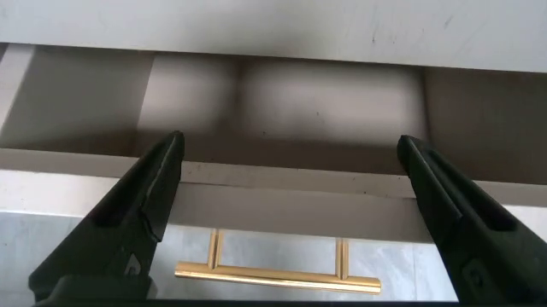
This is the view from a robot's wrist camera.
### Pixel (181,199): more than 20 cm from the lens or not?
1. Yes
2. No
2

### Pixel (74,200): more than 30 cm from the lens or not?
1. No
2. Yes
1

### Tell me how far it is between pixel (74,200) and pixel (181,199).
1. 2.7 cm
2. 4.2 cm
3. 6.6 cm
2

